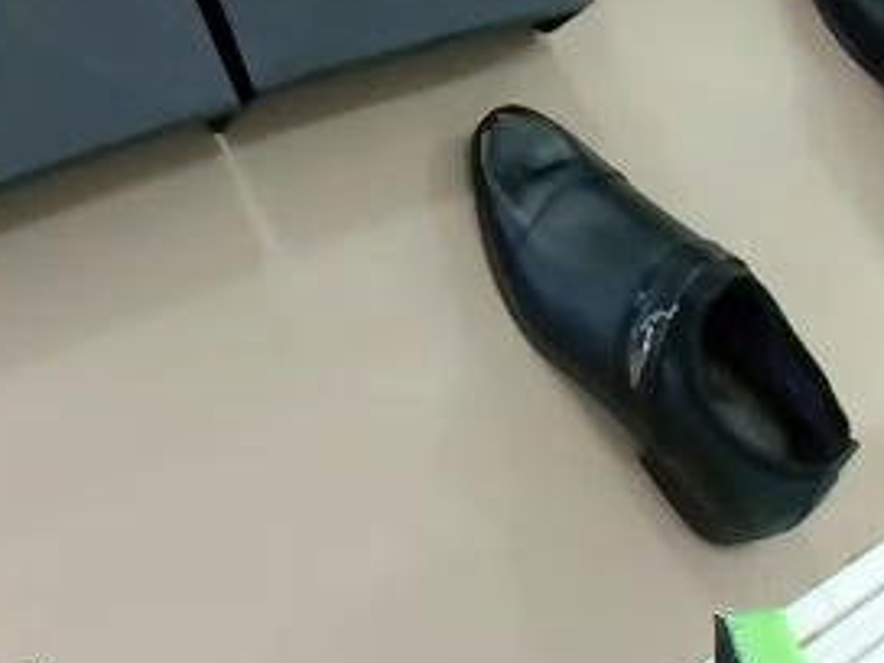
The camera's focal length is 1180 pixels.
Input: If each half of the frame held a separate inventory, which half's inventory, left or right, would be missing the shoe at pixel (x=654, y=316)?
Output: Left.
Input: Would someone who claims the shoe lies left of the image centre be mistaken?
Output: Yes.
